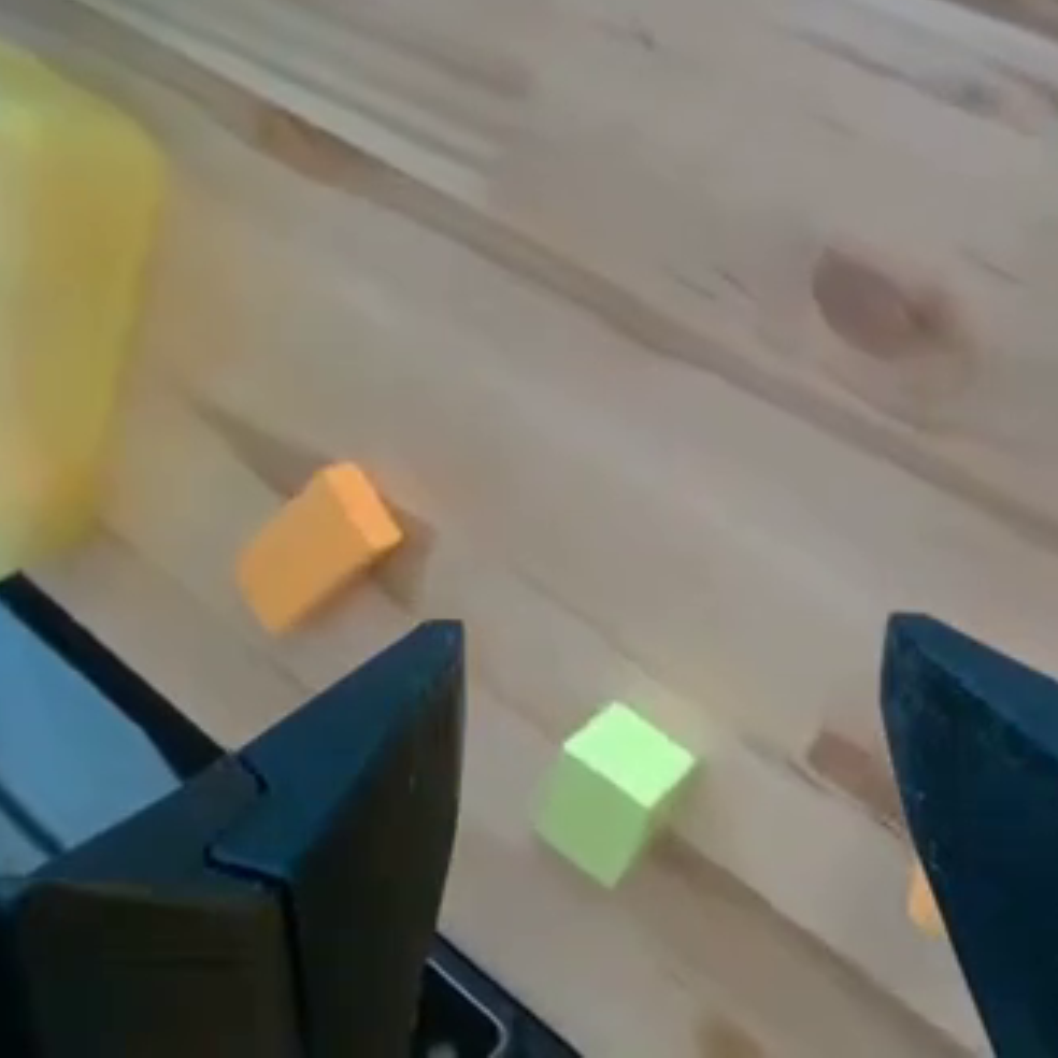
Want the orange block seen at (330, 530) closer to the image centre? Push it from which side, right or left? left
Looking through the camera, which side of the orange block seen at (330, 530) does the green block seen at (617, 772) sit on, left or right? right
